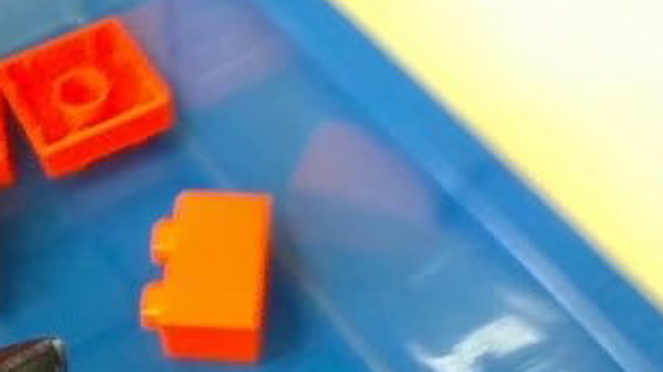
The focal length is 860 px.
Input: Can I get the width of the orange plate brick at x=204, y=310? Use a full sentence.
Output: The real width of the orange plate brick at x=204, y=310 is roughly 2.0 centimetres.
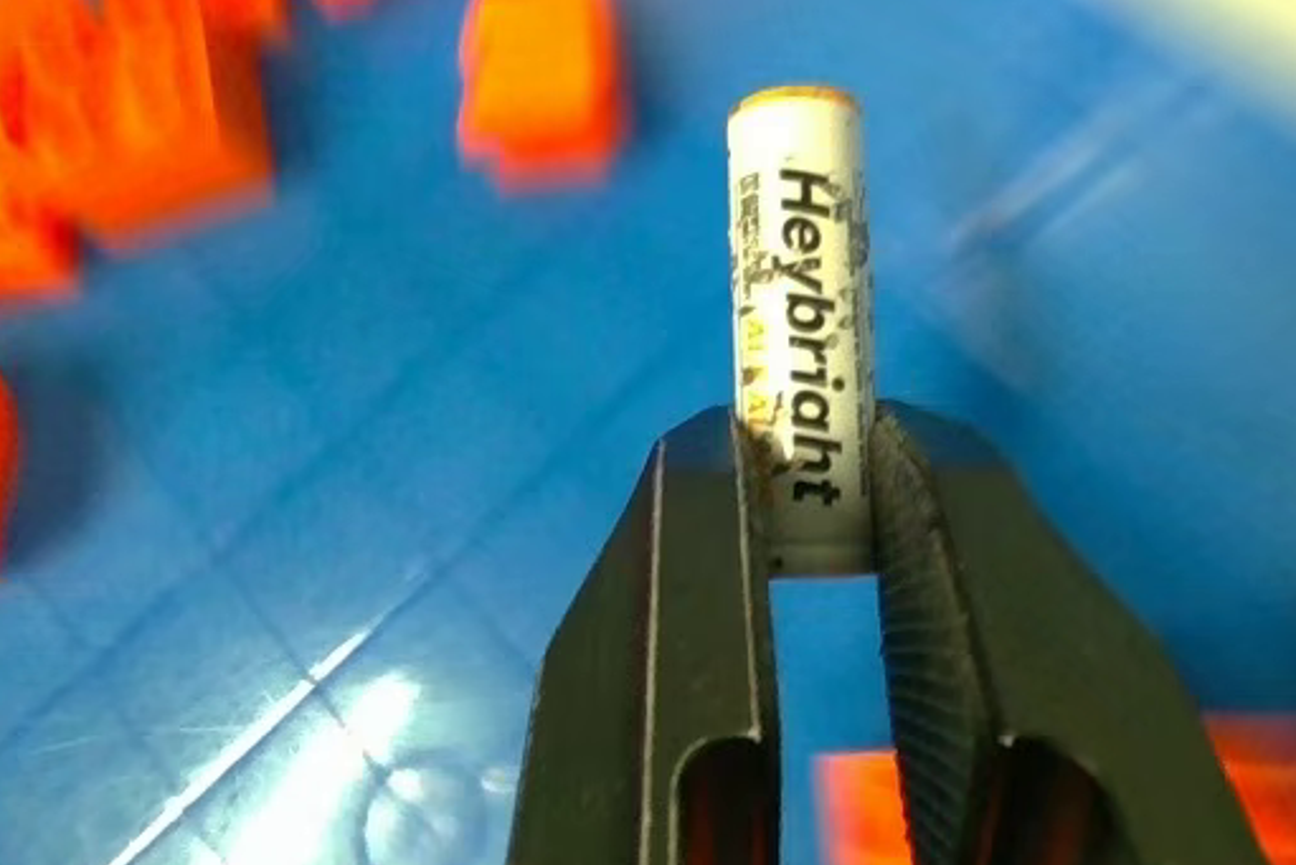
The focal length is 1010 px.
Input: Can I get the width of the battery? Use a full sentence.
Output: The real width of the battery is roughly 1.3 centimetres.
